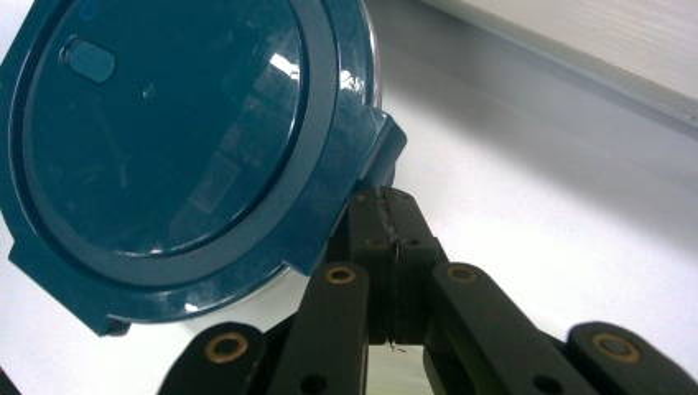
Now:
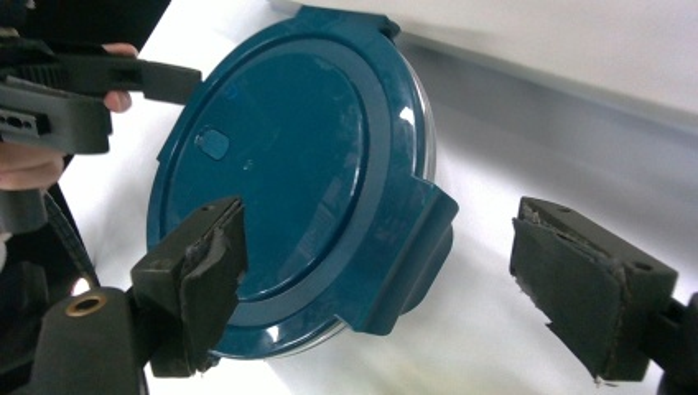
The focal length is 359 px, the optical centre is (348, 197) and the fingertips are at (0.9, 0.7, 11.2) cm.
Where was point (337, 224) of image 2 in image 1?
[276, 162]
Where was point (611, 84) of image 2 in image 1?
[529, 24]
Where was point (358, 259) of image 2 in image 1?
[304, 197]
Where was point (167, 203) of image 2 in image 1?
[23, 143]
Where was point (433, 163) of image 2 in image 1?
[380, 92]
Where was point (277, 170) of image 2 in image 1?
[191, 96]
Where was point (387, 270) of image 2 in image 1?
[340, 207]
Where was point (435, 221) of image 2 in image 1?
[386, 154]
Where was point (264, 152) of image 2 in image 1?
[170, 73]
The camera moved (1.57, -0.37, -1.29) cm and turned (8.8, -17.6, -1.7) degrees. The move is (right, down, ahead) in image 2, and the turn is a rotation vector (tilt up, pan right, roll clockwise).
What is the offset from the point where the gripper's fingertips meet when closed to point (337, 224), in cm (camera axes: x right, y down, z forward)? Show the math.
Match in image 1: (276, 162)
Lens distortion: small
Without the rotation = (276, 162) rotated by (-8.8, 17.6, 1.7) degrees = (388, 217)
Parallax in x = 388 − 337 = 51 px
Pixels from centre = 388 − 348 = 40 px
Depth = (focal length × move right − pixels from centre × move ahead) ÷ parallax = (359 × 1.57 − 40 × (-1.29)) ÷ 51 = (563.63 − (-51.6)) ÷ 51 = 615.23 ÷ 51 = 12.1 cm
Right of the camera = (x − centre x) × depth ÷ focal length = (337 − 348) × 12.1 ÷ 359 = -0.4 cm
Down from the camera = (y − centre y) × depth ÷ focal length = (224 − 197) × 12.1 ÷ 359 = 0.9 cm
From the fingertips = (right, down, depth) − fingertips = (-0.4, 0.9, 12.1) − (0.9, 0.7, 11.2) = (-1.3, 0.2, 0.9) cm
Between the fingers? maybe
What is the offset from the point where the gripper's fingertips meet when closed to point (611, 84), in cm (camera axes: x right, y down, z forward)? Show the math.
Match in image 1: (529, 24)
Lens distortion: small
Without the rotation = (529, 24) rotated by (-8.8, 17.6, 1.7) degrees = (684, 64)
Parallax in x = 684 − 611 = 73 px
Pixels from centre = 684 − 348 = 336 px
Depth = (focal length × move right − pixels from centre × move ahead) ÷ parallax = (359 × 1.57 − 336 × (-1.29)) ÷ 73 = (563.63 − (-433.44)) ÷ 73 = 997.07 ÷ 73 = 13.7 cm
Right of the camera ≈ 10.2 cm
Down from the camera ≈ -4.3 cm
From the fingertips = (right, down, depth) − fingertips = (10.2, -4.3, 13.7) − (0.9, 0.7, 11.2) = (9.3, -5.0, 2.5) cm
Between the fingers? no
